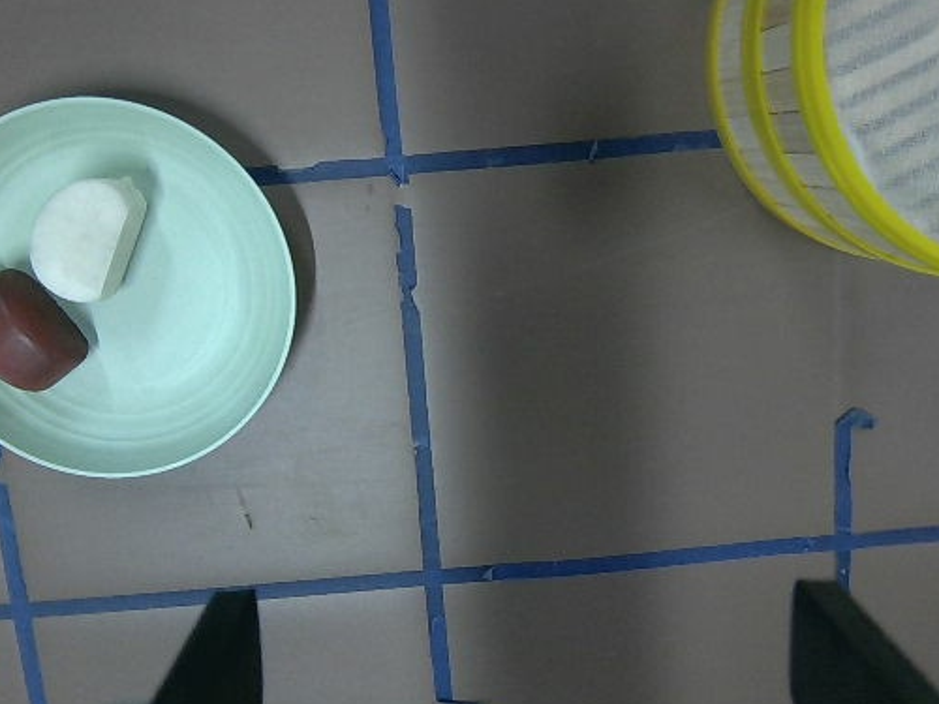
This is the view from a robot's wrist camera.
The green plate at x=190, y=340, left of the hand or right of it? Left.
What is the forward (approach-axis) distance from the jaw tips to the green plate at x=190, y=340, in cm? Around 32.0 cm forward.
